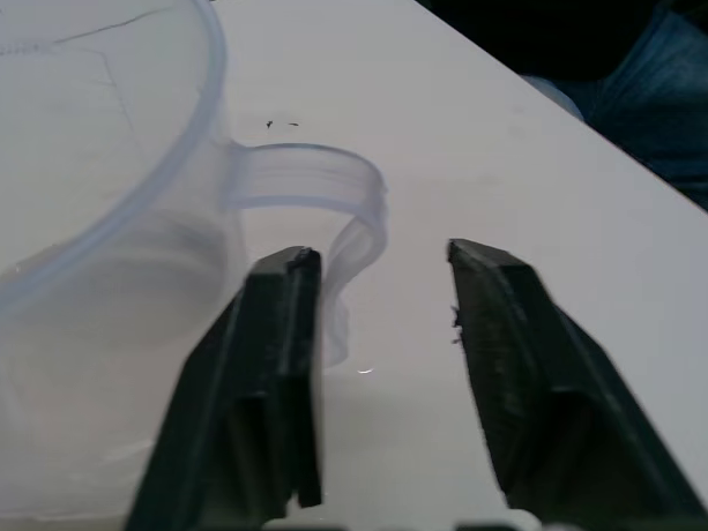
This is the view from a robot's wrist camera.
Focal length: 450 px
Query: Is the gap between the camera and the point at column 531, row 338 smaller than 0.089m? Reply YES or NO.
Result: YES
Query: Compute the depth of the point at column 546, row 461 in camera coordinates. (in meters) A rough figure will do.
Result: About 0.06m.
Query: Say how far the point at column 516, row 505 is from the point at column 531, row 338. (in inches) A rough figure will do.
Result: Roughly 1in.
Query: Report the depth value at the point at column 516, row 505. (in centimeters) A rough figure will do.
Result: That's 7cm.
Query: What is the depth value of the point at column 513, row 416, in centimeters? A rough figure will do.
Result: Somewhere near 7cm.
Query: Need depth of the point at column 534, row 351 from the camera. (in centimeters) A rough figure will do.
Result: It's roughly 6cm from the lens.
